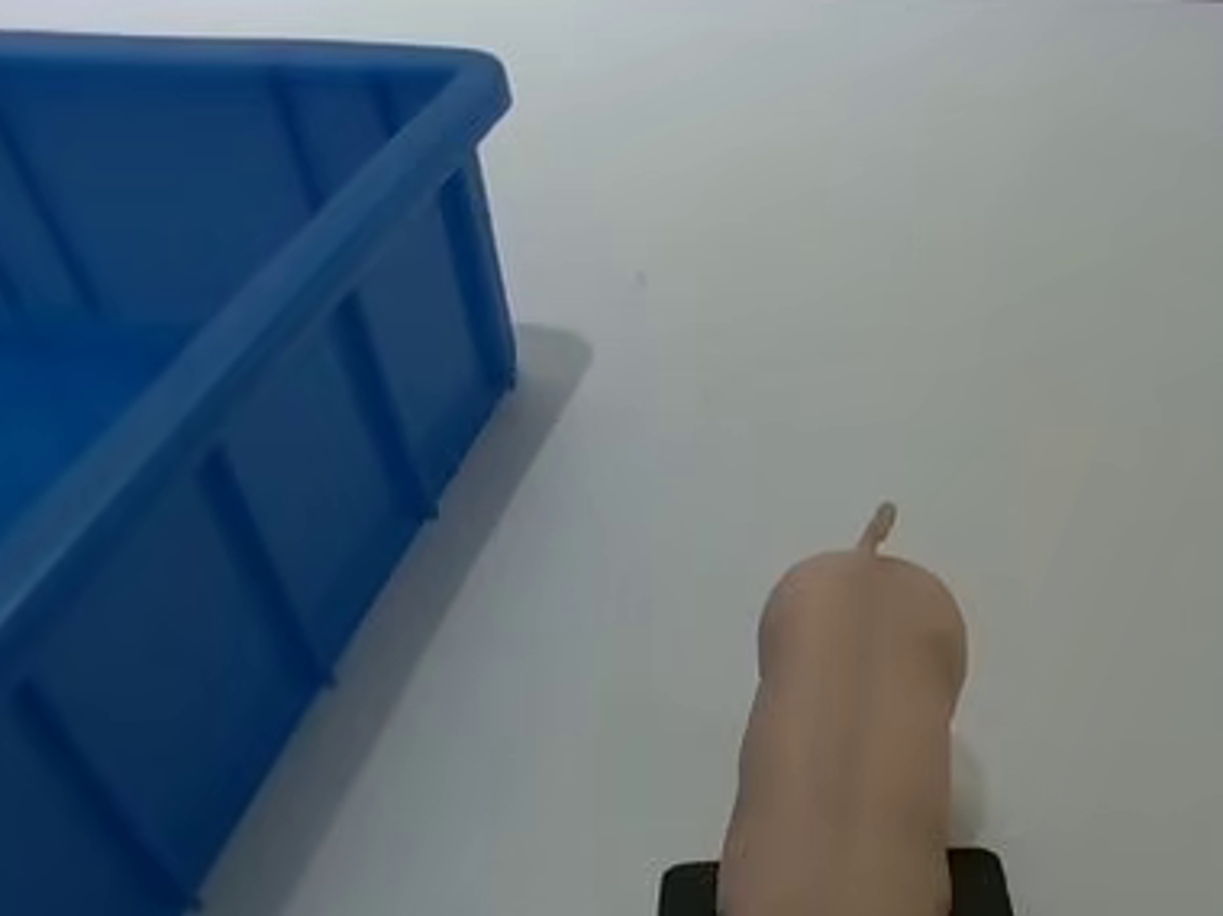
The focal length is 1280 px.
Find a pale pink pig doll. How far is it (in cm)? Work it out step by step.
Position in the image: (840, 830)
Opposite edges: (733, 811), (948, 872)
Apparent size = √((948 − 733)² + (872 − 811)²) = 223 px
Physical size ≈ 2.8 cm
Distance from the camera = focal length × physical size / apparent size = 1280 × 2.8 / 223 = 16.1 cm
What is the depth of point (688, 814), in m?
0.210
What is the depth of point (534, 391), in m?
0.299
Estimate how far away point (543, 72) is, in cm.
43.0
